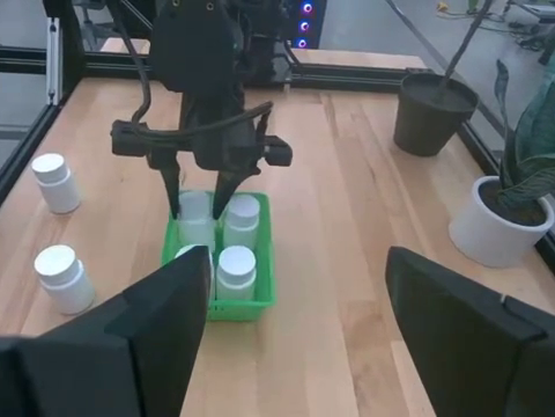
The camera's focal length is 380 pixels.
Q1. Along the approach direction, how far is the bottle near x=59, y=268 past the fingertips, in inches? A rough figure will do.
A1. 8 inches in the pointing direction.

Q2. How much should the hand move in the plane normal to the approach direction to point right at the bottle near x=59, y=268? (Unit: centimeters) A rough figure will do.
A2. It's 20 centimeters to the left and 12 centimeters down.

